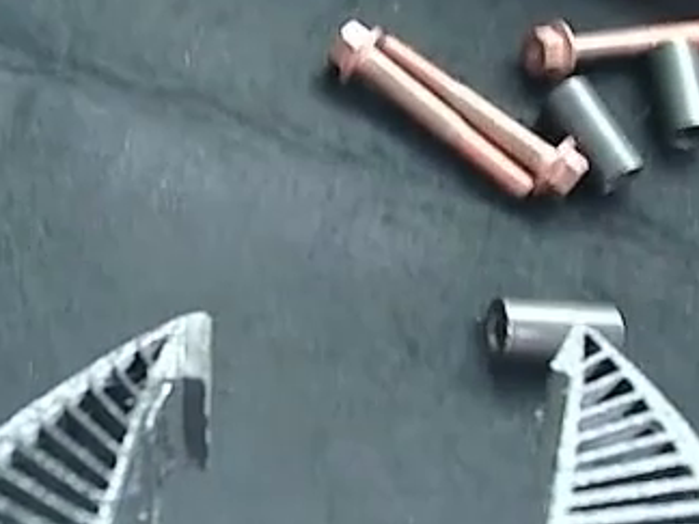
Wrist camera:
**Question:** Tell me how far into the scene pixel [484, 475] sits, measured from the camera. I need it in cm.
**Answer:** I'd estimate 26.8 centimeters.

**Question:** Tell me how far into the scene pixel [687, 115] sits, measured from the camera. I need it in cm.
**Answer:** I'd estimate 32.0 centimeters.

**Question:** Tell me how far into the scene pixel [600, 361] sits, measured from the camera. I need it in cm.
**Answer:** I'd estimate 11.8 centimeters.

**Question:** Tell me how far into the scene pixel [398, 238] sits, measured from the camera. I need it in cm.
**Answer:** I'd estimate 29.1 centimeters.

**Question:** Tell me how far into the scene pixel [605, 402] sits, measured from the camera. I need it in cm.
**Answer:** I'd estimate 11.1 centimeters.

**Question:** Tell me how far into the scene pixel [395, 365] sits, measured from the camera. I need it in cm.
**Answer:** I'd estimate 27.4 centimeters.

